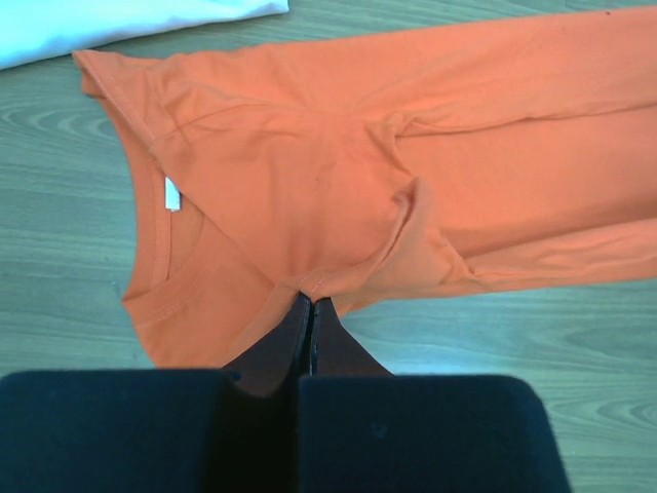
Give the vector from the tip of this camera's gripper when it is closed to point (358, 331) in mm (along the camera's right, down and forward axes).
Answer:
(30, 50, 200)

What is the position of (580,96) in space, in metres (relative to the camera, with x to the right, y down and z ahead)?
(0.235, -0.147, 0.375)

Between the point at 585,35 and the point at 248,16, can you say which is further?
the point at 585,35

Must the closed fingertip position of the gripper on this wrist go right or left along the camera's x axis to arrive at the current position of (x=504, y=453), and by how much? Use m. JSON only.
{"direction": "right", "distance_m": 0.019}

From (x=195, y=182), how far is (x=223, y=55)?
11.0 cm

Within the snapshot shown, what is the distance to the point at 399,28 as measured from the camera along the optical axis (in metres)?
0.355

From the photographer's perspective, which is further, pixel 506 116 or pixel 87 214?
pixel 506 116

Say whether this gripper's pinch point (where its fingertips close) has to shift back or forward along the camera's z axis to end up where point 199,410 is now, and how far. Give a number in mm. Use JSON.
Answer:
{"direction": "back", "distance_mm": 116}

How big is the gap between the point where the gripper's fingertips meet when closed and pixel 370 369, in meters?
0.071

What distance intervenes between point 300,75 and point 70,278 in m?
0.254

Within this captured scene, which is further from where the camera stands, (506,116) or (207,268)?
(506,116)

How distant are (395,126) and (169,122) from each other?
188 millimetres

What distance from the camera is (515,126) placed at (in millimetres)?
368

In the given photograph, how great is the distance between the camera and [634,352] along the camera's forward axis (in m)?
0.380

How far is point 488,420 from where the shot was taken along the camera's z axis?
31 mm

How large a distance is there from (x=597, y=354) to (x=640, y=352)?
0.145 feet

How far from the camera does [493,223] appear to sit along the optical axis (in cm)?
36.2

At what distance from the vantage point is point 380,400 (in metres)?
0.032

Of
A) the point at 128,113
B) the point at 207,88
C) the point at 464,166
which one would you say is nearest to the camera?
the point at 128,113

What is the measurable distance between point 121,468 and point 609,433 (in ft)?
1.549

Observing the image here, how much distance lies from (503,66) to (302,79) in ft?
0.610

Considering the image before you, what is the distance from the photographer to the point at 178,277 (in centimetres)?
32.5

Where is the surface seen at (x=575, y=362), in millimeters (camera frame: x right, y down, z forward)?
(229, 104, 373)

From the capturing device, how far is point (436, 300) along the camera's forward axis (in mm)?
357

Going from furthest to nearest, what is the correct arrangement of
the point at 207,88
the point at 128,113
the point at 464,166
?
the point at 464,166
the point at 207,88
the point at 128,113

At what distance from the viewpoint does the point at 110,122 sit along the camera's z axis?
12.87 inches

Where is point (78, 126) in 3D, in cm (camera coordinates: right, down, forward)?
(-20.6, -10.1, 32.3)
